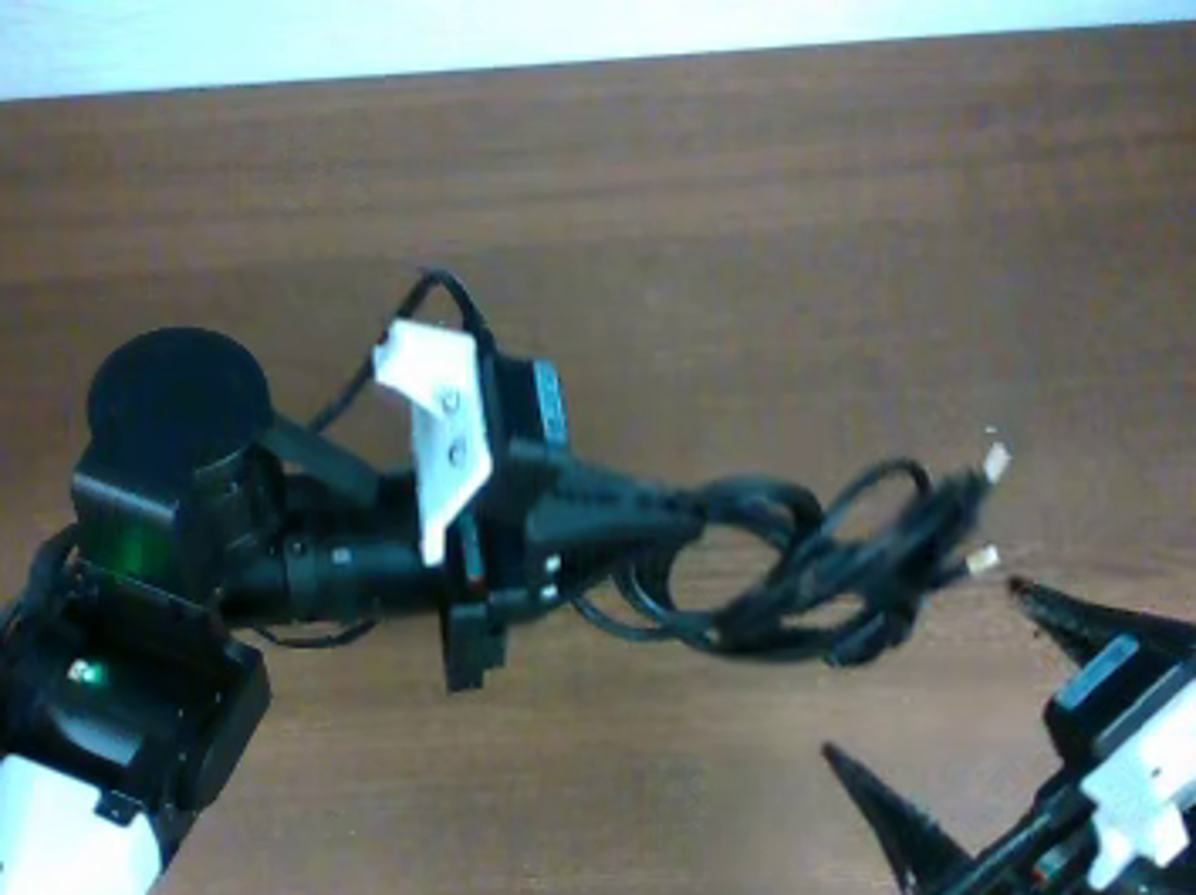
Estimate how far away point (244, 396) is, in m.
0.478
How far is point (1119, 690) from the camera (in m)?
0.603
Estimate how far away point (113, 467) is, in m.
0.464
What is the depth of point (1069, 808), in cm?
53.6
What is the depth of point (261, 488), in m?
0.497
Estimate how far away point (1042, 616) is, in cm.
60.6
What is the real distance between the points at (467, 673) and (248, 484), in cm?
11.7
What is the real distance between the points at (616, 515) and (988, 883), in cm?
18.4
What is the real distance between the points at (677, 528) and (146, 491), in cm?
20.5
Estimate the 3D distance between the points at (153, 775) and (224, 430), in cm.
11.2
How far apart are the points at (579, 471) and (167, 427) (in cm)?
15.6
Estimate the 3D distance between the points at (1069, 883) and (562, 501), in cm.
21.8
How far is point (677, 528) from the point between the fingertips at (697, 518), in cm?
1.1
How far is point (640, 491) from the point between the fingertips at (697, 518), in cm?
2.9
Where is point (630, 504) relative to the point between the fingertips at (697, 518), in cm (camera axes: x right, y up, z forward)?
-2.7, 0.4, -2.0
